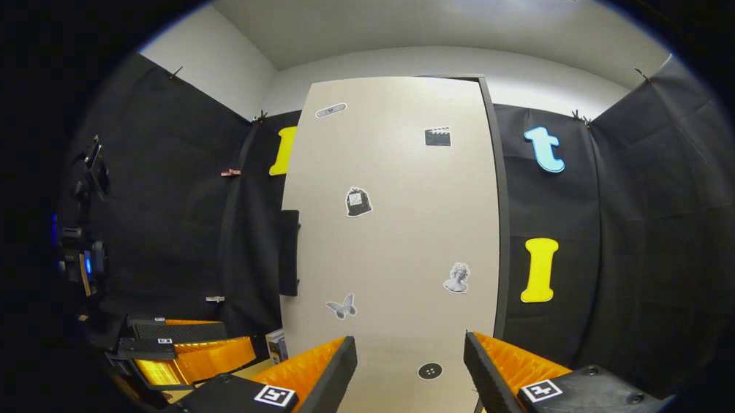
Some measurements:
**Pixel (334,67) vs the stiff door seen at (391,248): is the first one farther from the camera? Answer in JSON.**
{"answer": true}

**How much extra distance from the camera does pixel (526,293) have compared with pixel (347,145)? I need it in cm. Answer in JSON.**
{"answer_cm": 36.3}

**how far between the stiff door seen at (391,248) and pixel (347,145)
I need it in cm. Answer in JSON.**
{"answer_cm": 21.6}

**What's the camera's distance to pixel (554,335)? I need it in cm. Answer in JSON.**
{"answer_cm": 66.0}

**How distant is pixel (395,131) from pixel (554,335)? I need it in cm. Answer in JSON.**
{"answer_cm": 117.5}

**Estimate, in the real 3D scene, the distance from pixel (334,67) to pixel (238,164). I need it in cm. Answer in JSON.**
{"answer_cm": 98.3}

